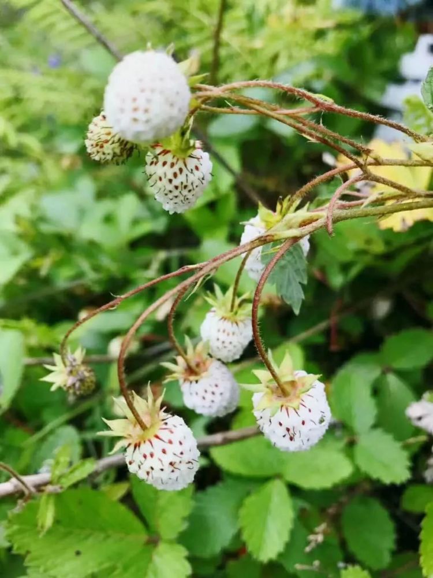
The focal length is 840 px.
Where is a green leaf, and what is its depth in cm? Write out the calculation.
Position in the image: (355, 393)
Edges: (351, 428), (359, 355)
Size in pixels = sqrt((359 - 351)^2 + (428 - 355)^2) = 73 px
True size ≈ 2.0 cm
Distance = focal length * true size / size in pixels = 840 * 2.0 / 73 = 23.0 cm
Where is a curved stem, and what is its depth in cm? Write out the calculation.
Position in the image: (257, 304)
Edges: (282, 395), (284, 241)
Size in pixels = sqrt((284 - 282)^2 + (395 - 241)^2) = 154 px
True size ≈ 2.8 cm
Distance = focal length * true size / size in pixels = 840 * 2.8 / 154 = 15.3 cm
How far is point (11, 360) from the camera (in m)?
0.245
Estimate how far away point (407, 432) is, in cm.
22.8
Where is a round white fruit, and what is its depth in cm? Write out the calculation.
Position in the image: (146, 96)
Edges: (138, 141), (153, 50)
Size in pixels = sqrt((153 - 138)^2 + (141 - 50)^2) = 92 px
True size ≈ 1.4 cm
Distance = focal length * true size / size in pixels = 840 * 1.4 / 92 = 12.8 cm
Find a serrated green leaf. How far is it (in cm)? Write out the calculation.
Position in the image: (267, 520)
Edges: (260, 560), (273, 480)
Size in pixels = sqrt((273 - 260)^2 + (560 - 480)^2) = 81 px
True size ≈ 2.0 cm
Distance = focal length * true size / size in pixels = 840 * 2.0 / 81 = 20.7 cm
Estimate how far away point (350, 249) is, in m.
0.246
